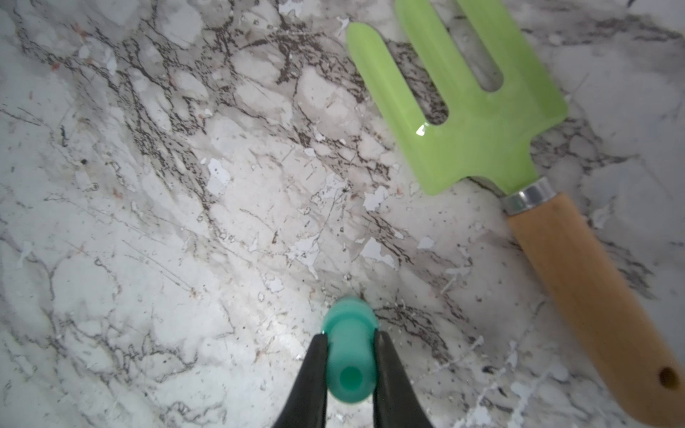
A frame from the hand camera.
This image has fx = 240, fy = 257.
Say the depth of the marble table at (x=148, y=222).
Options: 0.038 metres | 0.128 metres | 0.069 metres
0.128 metres
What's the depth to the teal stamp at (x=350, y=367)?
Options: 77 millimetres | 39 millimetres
77 millimetres
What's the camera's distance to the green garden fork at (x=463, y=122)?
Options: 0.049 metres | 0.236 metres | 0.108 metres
0.108 metres
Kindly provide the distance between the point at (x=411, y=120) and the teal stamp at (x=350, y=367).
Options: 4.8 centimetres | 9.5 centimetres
9.5 centimetres
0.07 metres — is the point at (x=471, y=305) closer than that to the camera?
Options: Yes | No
No
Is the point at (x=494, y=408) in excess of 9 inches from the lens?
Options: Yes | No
No
